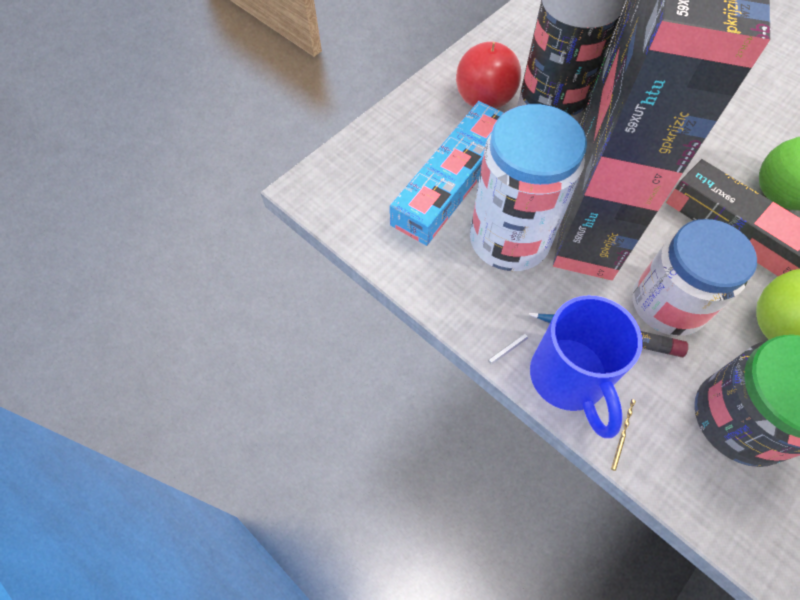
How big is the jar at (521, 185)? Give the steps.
True size: about 15.9 cm
Endpoints: (489, 264), (554, 108)
Size in pixels = sqrt((554 - 489)^2 + (264 - 108)^2) = 169 px
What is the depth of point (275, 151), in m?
1.817
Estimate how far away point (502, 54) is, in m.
0.620
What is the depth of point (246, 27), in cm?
210.2
